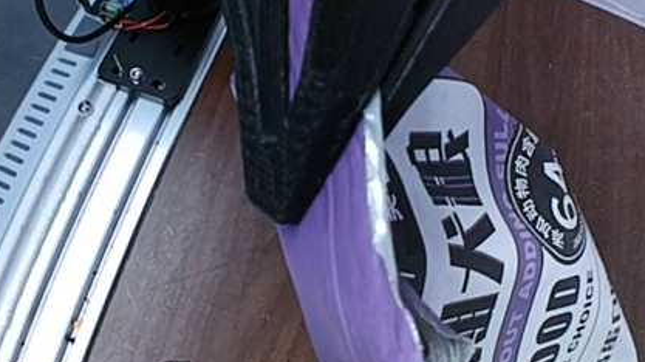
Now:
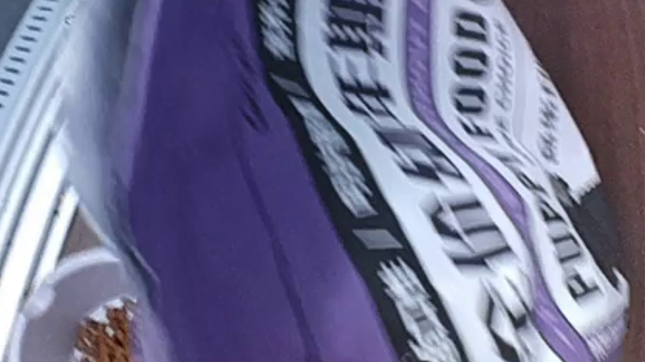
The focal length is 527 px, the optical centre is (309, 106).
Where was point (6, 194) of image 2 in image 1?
[10, 310]
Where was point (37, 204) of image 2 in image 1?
[48, 329]
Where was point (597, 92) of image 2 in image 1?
[630, 245]
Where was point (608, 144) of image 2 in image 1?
[634, 300]
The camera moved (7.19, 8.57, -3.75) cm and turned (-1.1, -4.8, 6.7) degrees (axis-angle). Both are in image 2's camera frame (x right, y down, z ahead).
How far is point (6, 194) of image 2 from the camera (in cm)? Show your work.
Same point in image 1: (10, 310)
Lens distortion: too large to triangulate
Depth by eye ~ 35.2 cm
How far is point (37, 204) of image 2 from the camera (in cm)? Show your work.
Same point in image 1: (48, 329)
Lens distortion: too large to triangulate
Depth by eye ~ 34.8 cm
